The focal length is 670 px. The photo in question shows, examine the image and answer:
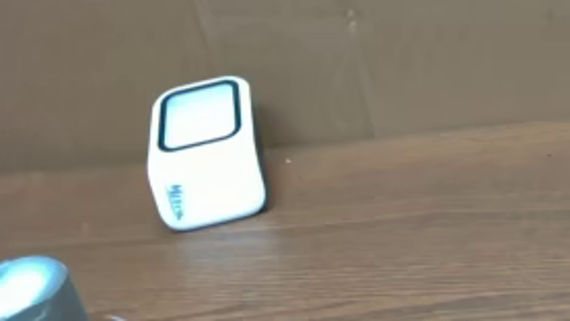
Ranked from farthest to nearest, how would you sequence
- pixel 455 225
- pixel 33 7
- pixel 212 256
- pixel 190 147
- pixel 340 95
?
pixel 33 7 → pixel 340 95 → pixel 190 147 → pixel 212 256 → pixel 455 225

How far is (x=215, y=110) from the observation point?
0.590m

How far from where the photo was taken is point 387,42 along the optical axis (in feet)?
1.992

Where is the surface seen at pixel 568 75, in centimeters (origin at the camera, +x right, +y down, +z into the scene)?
(25.2, -7.6, 56.5)

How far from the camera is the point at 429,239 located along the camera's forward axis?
0.463 meters

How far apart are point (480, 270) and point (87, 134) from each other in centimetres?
50.7

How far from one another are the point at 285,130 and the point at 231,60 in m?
0.088

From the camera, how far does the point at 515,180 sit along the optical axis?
0.506m

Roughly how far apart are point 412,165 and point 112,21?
33.9 centimetres

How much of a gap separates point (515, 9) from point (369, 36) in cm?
13.3

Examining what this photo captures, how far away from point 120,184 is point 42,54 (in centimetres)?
16.8

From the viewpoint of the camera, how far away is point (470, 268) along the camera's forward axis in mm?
420

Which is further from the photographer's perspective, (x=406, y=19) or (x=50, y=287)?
(x=406, y=19)

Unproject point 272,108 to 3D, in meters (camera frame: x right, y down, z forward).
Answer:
(-0.010, -0.053, 0.681)

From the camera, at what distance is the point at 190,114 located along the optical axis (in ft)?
1.953

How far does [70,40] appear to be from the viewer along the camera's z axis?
72.2 centimetres

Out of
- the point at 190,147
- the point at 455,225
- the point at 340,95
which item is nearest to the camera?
the point at 455,225

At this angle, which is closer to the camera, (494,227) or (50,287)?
(50,287)

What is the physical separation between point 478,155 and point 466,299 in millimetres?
196

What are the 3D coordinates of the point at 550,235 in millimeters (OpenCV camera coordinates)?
(178, 50, 429)

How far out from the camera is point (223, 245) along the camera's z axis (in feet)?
1.741

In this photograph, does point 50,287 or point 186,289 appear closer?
point 50,287

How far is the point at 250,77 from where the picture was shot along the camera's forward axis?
0.673m
